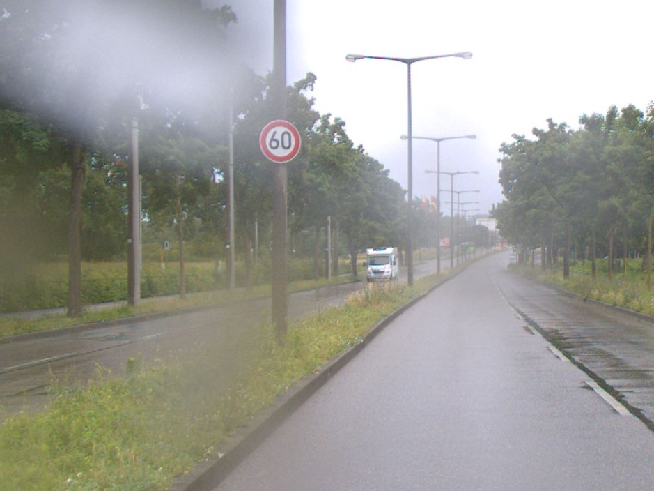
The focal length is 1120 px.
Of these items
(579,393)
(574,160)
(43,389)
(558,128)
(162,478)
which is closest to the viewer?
(162,478)

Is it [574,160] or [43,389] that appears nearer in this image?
[43,389]

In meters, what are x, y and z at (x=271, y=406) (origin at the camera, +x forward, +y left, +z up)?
(10.31, 0.50, -1.39)

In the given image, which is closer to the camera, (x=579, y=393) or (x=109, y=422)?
(x=109, y=422)

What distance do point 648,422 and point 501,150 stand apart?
197ft

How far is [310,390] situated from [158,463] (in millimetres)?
5141

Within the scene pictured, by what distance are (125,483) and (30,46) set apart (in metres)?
25.7

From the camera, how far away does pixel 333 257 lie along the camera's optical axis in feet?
54.8

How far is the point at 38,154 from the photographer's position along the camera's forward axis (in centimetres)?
3247

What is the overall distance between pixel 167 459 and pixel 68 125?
25.0 metres

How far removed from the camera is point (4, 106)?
32827 mm

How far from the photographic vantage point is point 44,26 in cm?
2961

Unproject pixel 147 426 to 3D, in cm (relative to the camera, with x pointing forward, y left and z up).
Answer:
(834, 129, -125)

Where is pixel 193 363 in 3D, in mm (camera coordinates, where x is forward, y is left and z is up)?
(12206, 1395, -1197)

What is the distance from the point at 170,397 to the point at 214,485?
131 inches

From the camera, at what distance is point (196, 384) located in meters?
11.2

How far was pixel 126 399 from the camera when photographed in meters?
10.9

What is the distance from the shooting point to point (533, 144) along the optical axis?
69.7m

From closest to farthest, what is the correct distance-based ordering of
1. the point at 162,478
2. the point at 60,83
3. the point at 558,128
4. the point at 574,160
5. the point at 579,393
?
the point at 162,478
the point at 579,393
the point at 60,83
the point at 574,160
the point at 558,128

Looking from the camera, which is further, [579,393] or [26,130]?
[26,130]

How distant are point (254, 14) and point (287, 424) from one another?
7667 mm

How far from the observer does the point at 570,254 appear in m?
68.5

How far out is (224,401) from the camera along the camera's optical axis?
9.87 metres
